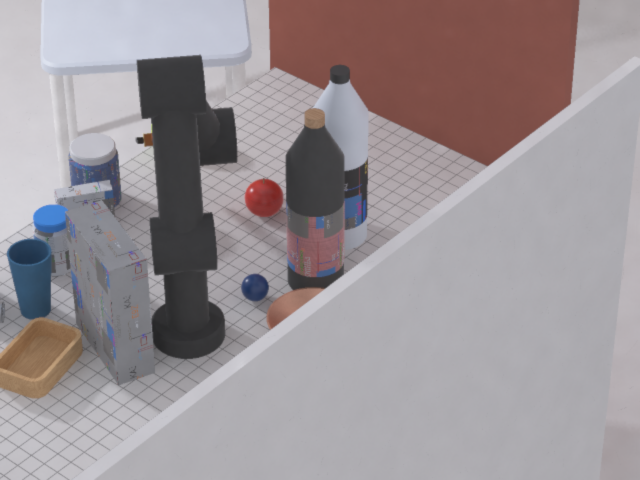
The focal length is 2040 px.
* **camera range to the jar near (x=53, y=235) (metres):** 3.1
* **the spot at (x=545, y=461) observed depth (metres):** 3.4
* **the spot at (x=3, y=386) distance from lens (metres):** 3.0
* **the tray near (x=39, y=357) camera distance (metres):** 3.0
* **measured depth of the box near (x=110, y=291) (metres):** 2.9
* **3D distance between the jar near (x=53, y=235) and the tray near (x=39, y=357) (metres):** 0.2
